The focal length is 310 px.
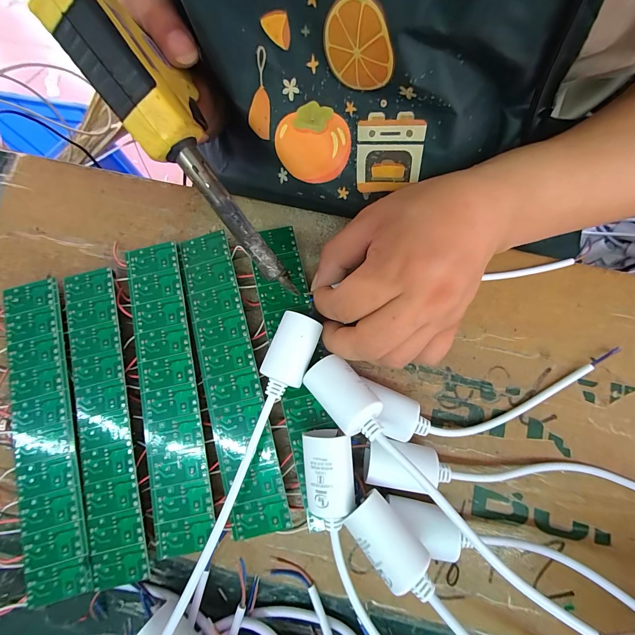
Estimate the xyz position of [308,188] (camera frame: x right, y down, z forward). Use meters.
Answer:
(-0.006, -0.090, 0.219)

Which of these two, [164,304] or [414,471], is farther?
[164,304]

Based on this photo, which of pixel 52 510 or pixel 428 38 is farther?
pixel 52 510

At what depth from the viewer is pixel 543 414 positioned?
8.68 inches

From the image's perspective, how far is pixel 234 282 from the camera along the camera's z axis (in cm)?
22.2

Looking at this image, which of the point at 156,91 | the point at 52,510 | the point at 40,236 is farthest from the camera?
the point at 40,236

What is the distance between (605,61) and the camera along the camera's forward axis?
16.0 centimetres

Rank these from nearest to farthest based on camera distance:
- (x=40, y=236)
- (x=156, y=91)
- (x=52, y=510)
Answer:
1. (x=156, y=91)
2. (x=52, y=510)
3. (x=40, y=236)

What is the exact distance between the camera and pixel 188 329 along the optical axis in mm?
216

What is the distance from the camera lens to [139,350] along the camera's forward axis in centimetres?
21.5

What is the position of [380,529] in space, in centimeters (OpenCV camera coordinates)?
(3.4, 11.4, 16.8)

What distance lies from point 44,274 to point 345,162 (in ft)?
0.80

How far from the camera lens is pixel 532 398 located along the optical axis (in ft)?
0.72

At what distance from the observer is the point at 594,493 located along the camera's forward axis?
213 mm

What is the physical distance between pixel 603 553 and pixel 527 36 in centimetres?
30.3

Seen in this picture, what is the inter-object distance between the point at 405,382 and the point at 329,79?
20.3 centimetres

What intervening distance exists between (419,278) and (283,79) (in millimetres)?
148

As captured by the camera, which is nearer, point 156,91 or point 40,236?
point 156,91

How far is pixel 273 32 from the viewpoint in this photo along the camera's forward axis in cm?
17.6

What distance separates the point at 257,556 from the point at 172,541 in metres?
0.06

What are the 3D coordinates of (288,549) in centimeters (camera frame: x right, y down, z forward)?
(-1.9, 15.3, 20.6)

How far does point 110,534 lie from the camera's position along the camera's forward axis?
0.635 feet

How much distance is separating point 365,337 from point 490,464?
0.448 ft
